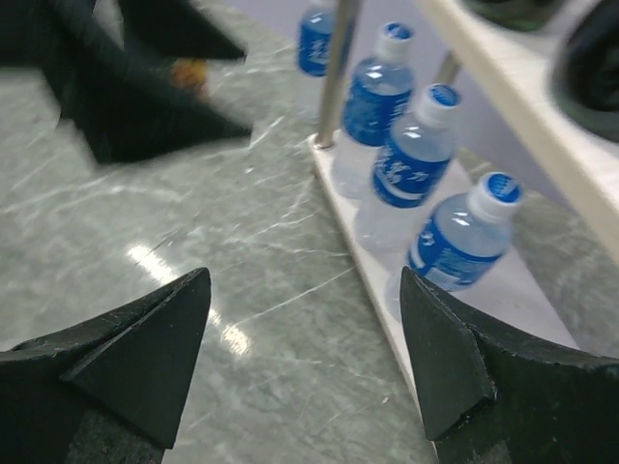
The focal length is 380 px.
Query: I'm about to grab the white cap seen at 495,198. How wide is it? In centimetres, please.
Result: 3.0 cm
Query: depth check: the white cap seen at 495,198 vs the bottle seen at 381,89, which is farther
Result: the bottle
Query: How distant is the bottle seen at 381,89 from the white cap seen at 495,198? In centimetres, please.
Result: 16.5 cm
